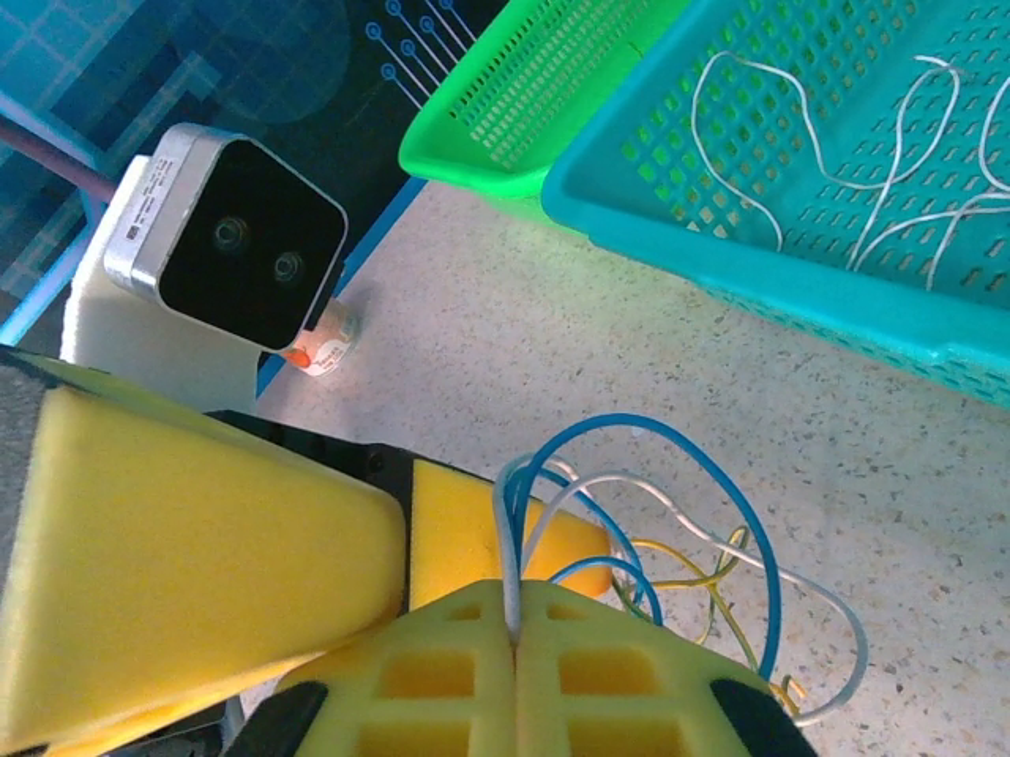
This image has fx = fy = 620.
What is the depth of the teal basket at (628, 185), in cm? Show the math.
True size: about 18.3 cm
Edge pixels: (543, 203), (961, 203)
Size in the image = 961 - 543 = 418 px
Depth = focal length * true size / size in the image = 620 * 18.3 / 418 = 27.1 cm
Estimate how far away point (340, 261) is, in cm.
17.2
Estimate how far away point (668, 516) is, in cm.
27.7
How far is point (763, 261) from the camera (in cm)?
18.2
